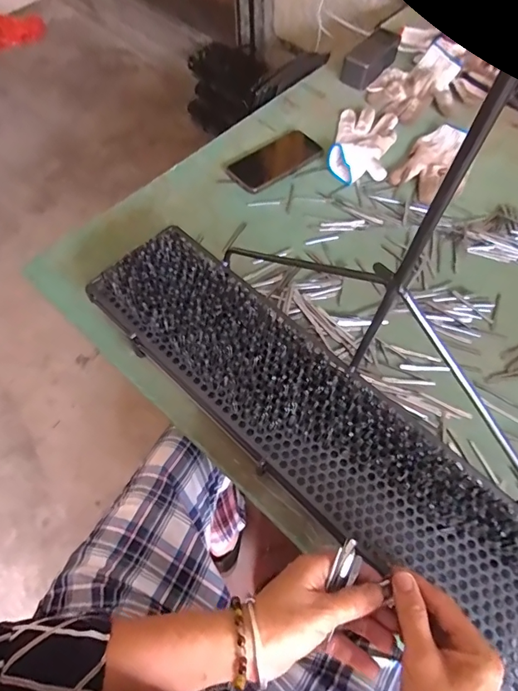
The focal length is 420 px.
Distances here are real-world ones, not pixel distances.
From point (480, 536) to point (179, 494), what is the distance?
35.5cm

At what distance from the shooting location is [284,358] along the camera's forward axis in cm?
46.8

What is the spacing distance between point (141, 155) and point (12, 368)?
3.195ft

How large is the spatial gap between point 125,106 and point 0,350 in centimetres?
111.8

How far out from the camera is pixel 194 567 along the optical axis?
0.505 m

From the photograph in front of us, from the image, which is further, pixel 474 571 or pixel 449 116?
pixel 449 116

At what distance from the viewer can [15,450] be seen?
3.616 ft

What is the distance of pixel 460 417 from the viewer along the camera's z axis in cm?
52.1

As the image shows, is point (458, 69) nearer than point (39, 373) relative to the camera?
Yes

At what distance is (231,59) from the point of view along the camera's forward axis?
4.879ft

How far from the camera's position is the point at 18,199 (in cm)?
144.7

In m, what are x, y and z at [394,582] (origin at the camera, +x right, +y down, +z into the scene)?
(0.108, 0.188, 0.338)

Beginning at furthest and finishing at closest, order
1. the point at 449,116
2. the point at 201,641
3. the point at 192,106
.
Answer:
1. the point at 192,106
2. the point at 449,116
3. the point at 201,641

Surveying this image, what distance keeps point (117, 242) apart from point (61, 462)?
2.405 ft

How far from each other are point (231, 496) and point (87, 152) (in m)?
1.496

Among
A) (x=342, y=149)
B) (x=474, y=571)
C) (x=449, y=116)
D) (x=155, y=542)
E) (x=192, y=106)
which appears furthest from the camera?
(x=192, y=106)

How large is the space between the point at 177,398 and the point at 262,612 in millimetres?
270

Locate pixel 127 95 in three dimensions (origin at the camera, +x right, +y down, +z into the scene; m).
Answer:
(-0.533, -1.018, 1.727)

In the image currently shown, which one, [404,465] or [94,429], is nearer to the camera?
[404,465]

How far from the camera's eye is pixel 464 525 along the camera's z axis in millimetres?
406

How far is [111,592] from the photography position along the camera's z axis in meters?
0.465

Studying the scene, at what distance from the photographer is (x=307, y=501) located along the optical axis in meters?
0.415

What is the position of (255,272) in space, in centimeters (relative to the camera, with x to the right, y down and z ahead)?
(-0.4, -10.6, 61.7)
